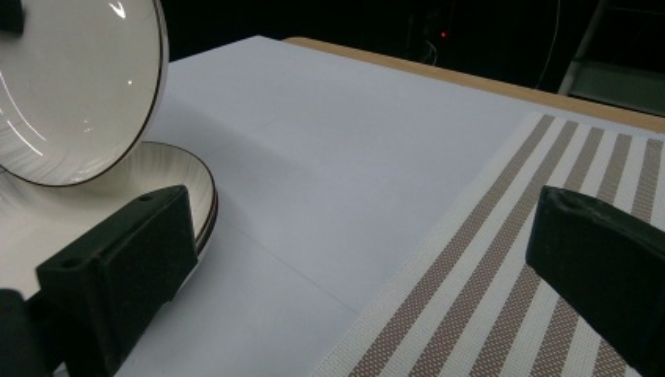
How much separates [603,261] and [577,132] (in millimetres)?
341

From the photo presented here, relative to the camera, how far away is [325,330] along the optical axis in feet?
0.61

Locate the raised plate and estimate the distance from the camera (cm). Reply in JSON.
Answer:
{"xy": [71, 95], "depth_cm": 24.4}

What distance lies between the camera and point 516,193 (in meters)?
0.27

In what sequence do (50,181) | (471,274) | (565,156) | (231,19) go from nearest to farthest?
(471,274), (50,181), (565,156), (231,19)

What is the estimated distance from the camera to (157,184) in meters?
0.26

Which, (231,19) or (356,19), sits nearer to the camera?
(231,19)

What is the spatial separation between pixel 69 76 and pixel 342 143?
0.22 metres

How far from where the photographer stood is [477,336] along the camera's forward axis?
17.9 cm

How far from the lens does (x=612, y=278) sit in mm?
63

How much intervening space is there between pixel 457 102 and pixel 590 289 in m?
0.36

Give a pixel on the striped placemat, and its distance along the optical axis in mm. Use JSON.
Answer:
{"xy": [508, 259], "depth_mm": 217}

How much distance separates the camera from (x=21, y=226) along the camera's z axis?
0.23 m

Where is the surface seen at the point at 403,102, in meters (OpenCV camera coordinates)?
(0.086, -0.102, 0.402)

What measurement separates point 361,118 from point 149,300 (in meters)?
0.33

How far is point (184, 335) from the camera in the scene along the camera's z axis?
18.5 cm

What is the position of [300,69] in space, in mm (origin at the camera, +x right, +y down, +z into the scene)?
(-45, -174, 494)

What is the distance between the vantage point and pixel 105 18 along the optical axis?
0.23 metres

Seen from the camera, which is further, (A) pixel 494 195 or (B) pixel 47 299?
(A) pixel 494 195
